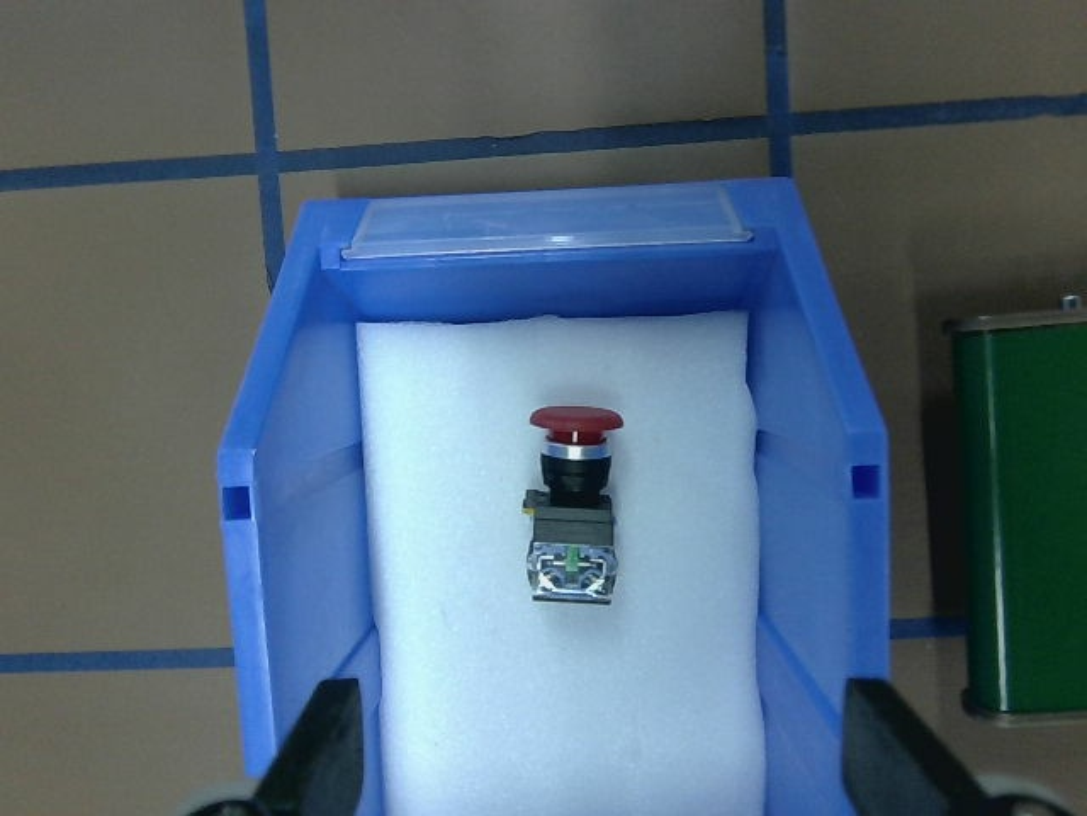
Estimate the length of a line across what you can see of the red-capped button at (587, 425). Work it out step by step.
True size ~ 3.4 cm
Edge pixels: (535, 425), (622, 425)
Size in pixels = 622 - 535 = 87 px
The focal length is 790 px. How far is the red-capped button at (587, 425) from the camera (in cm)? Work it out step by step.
Distance from the camera = focal length * true size / size in pixels = 790 * 3.4 / 87 = 30.9 cm
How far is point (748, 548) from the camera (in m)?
0.343
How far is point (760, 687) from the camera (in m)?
0.343
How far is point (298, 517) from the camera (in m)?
0.275
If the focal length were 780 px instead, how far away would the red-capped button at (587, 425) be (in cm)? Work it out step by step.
Distance from the camera = focal length * true size / size in pixels = 780 * 3.4 / 87 = 30.5 cm
